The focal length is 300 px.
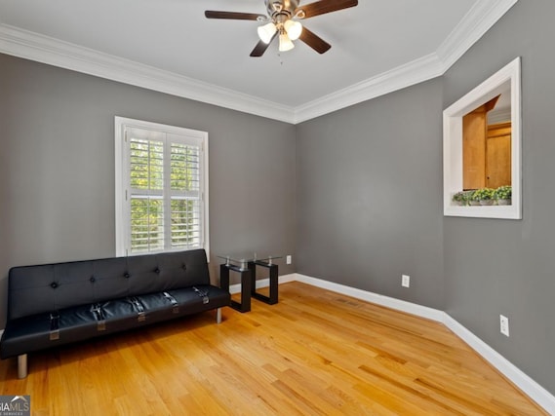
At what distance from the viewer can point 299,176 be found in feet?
15.4

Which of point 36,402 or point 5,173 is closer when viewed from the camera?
point 36,402

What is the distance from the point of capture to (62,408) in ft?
5.80

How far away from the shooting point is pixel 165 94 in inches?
136

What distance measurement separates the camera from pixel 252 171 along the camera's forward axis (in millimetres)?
4230

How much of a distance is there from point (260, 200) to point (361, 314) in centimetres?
204

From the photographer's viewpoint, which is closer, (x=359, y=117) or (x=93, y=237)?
(x=93, y=237)

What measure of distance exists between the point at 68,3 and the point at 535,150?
11.2 feet

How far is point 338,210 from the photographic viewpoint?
4075 mm

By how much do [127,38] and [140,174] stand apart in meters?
1.30

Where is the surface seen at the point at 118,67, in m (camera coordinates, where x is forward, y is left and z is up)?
(3.07, 1.65, 1.46)

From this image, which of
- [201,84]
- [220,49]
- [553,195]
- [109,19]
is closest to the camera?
[553,195]

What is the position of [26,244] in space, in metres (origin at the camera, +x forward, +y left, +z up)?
(2.65, 2.23, -0.32)

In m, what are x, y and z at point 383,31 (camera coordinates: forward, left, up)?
(2.57, -0.93, 1.54)

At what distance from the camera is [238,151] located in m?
4.08

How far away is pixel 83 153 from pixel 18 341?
1717mm

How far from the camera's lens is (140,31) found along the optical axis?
257 centimetres

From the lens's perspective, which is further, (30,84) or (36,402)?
(30,84)

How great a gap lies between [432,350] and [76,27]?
13.3ft

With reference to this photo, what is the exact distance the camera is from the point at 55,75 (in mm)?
2790

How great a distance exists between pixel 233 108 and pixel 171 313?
2.69m

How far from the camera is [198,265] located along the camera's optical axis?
3388 mm

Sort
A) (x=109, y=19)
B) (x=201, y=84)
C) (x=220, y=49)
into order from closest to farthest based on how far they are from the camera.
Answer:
(x=109, y=19) → (x=220, y=49) → (x=201, y=84)
